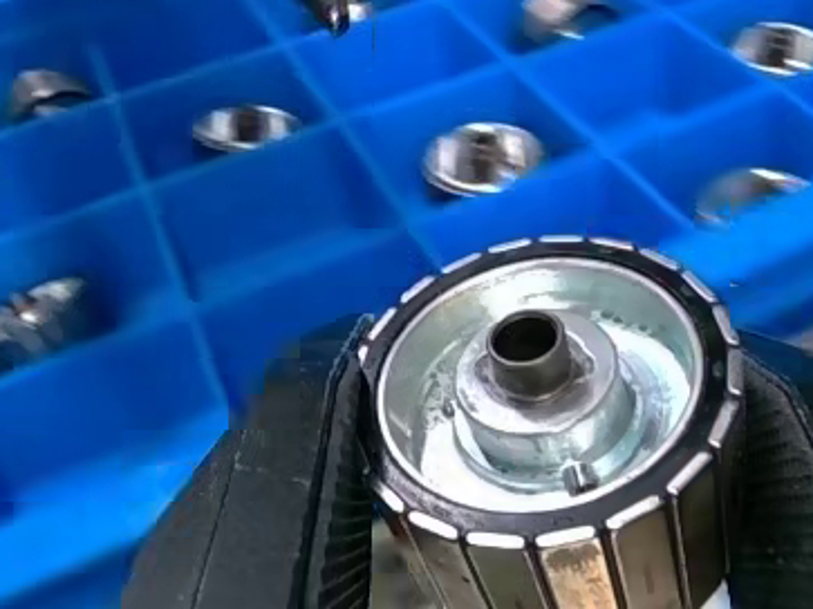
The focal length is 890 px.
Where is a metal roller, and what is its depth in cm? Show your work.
Position in the image: (556, 379)
Opposite edges: (368, 448), (733, 448)
Span in pixels = 733 − 368 = 365 px
Physical span ≈ 3.3 cm
Distance = focal length × physical span ÷ span in pixels = 890 × 3.3 ÷ 365 = 8.0 cm
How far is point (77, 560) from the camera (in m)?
0.136
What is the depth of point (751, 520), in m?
0.082
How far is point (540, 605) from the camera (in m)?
0.080
